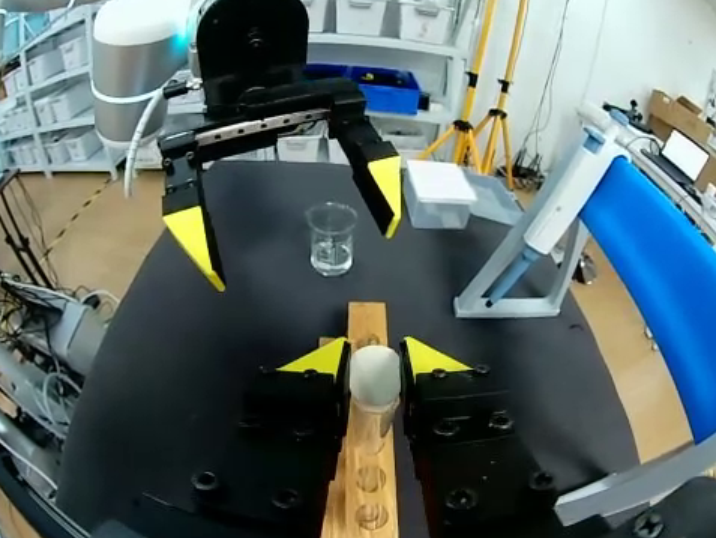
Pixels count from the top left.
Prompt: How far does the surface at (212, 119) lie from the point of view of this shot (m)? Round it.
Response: It's roughly 0.17 meters from the lens.

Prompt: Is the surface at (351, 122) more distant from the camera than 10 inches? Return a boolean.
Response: False

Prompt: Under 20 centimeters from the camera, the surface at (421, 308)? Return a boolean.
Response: False

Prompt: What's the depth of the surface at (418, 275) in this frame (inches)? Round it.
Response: Estimated at 18 inches.

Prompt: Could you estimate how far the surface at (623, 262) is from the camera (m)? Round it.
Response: The depth is 0.17 meters.

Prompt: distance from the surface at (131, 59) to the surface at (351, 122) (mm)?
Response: It's about 238 millimeters.

